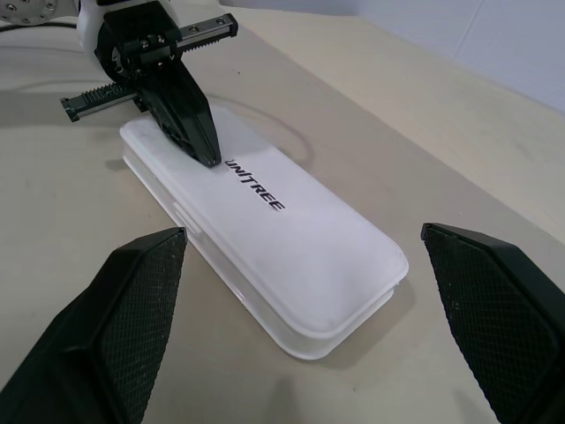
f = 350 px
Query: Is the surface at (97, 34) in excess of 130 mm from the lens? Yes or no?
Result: yes
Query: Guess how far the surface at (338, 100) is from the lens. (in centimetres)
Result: 43.5 cm
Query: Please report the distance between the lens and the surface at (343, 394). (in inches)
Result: 6.4 in
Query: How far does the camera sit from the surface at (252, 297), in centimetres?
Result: 17.8 cm
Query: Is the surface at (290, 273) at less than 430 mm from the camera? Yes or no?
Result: yes
